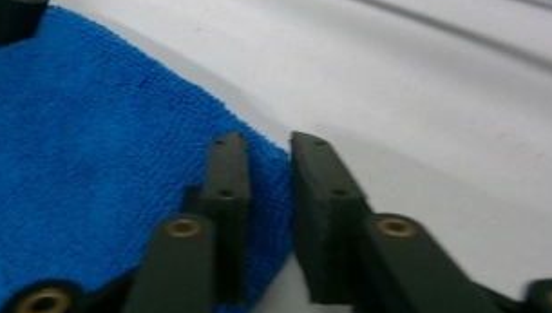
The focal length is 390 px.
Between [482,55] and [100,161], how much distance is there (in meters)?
0.115

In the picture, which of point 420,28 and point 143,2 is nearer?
point 420,28

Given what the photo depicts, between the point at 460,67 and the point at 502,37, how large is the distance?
16 millimetres

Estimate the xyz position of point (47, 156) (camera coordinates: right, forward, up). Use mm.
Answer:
(-66, 108, 0)

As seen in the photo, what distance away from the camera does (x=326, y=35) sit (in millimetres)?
134

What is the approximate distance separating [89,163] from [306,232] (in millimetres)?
62

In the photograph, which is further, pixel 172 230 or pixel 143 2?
pixel 143 2

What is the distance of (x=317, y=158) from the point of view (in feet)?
0.274

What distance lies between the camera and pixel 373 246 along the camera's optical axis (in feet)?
0.208

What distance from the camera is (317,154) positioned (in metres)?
0.085

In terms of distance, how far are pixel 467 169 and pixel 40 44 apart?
0.477 ft

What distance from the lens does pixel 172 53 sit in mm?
141

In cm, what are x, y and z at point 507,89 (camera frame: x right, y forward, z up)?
(6.5, 11.8, 1.9)

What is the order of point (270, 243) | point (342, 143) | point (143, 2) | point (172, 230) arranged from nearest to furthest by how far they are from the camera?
point (172, 230)
point (270, 243)
point (342, 143)
point (143, 2)

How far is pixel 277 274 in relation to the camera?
9.1 cm

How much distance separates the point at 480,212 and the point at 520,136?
0.96 inches

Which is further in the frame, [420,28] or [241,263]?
[420,28]

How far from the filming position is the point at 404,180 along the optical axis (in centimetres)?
11.2

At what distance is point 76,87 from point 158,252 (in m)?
0.083

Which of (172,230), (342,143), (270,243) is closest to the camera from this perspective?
(172,230)

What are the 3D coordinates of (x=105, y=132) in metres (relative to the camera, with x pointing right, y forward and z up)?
(-0.048, 0.106, 0.007)

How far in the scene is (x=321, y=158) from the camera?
0.274 ft

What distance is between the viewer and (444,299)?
54 millimetres
